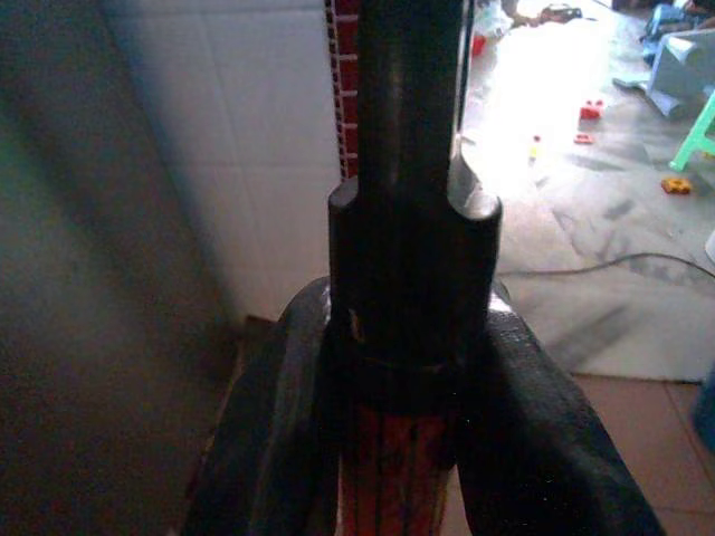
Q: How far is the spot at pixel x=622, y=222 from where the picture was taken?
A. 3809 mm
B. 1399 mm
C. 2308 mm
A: B
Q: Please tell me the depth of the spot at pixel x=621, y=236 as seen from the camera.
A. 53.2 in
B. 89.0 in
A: A
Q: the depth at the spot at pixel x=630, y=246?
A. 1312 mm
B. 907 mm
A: A
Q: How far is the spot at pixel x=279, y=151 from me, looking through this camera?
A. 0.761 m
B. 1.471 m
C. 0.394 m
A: A
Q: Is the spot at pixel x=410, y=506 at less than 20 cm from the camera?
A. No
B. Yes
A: B
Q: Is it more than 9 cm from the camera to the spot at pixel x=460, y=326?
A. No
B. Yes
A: A
